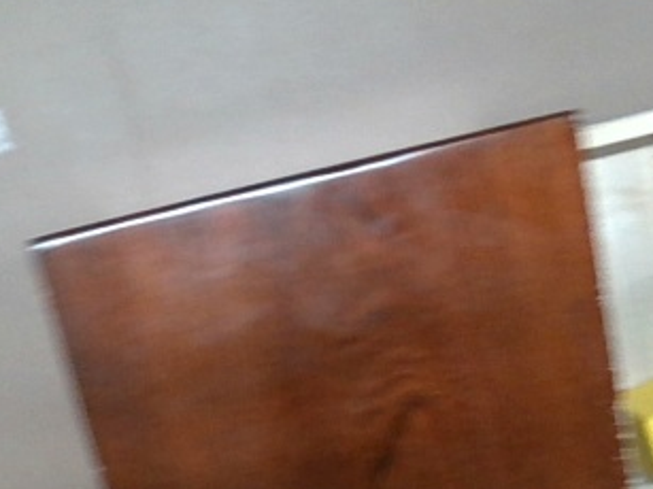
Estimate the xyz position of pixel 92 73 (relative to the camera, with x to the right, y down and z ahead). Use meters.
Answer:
(-0.159, -0.115, 0.569)

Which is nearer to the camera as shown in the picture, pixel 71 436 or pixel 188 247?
pixel 188 247

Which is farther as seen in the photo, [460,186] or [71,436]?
[71,436]

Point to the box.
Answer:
[358, 477]

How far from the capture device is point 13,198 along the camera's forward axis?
1.866ft

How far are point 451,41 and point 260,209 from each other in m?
0.274

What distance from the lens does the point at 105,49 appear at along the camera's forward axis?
1.865 ft

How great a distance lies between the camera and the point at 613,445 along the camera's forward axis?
40.1cm

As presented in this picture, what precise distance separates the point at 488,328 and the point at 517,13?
0.288 metres

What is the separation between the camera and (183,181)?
22.85 inches

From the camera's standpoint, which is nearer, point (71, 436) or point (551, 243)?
point (551, 243)

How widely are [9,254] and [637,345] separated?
0.420 m

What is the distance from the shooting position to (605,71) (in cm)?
60.5

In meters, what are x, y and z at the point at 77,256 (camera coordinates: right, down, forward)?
(-0.113, 0.005, 0.372)

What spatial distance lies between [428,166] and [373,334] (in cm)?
8.0

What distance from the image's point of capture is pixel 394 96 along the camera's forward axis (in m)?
0.591

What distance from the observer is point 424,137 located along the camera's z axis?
0.595 meters

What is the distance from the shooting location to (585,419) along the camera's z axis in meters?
0.399
